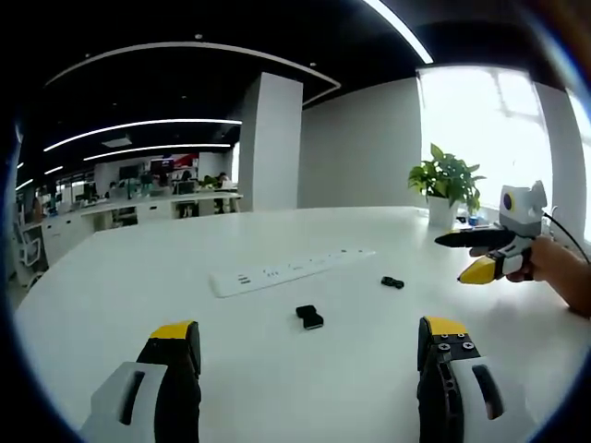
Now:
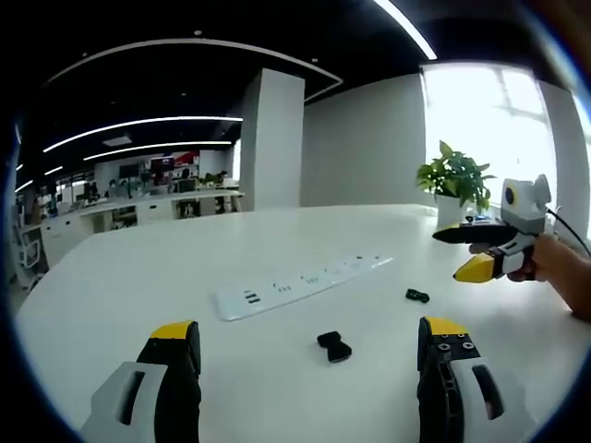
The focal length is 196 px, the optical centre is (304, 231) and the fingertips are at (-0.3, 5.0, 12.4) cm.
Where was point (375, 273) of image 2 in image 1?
[356, 263]
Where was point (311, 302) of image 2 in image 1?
[294, 285]
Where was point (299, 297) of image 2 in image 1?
[284, 280]
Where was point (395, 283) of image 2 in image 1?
[374, 272]
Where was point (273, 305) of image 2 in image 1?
[261, 286]
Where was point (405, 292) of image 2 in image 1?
[381, 278]
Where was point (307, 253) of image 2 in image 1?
[297, 246]
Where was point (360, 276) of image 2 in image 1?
[342, 265]
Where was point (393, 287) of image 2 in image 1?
[371, 275]
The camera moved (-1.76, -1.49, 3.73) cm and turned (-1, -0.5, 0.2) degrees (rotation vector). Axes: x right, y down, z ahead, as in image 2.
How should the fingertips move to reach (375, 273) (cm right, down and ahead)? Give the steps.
In image 1: (356, 263)
Lens distortion: too large to triangulate
Estimated depth ≈ 27.9 cm
Right of the camera ≈ 10.8 cm
Down from the camera ≈ 6.4 cm
From the fingertips = (right, down, depth) − fingertips = (10.8, 6.4, 27.9) − (-0.3, 5.0, 12.4) = (11.1, 1.4, 15.5) cm
Would the fingertips close on that exact spot? no
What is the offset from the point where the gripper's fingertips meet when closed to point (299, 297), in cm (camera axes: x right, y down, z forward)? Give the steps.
In image 1: (284, 280)
Lens distortion: small
Without the rotation = (284, 280) rotated by (1, 0.5, -0.2) degrees = (286, 276)
Disparity in y = 276 − 297 = -21 px
Pixels from centre = 276 − 231 = 45 px
Depth = (focal length × move down − pixels from centre × move ahead) ÷ disparity = (196 × (-1.49) − 45 × 3.73) ÷ (-21) = (-292.04 − 167.85) ÷ (-21) = -459.89 ÷ (-21) = 21.9 cm
Right of the camera ≈ -0.5 cm
Down from the camera ≈ 7.7 cm
From the fingertips = (right, down, depth) − fingertips = (-0.5, 7.7, 21.9) − (-0.3, 5.0, 12.4) = (-0.2, 2.7, 9.5) cm
Would the fingertips close on that exact spot? no
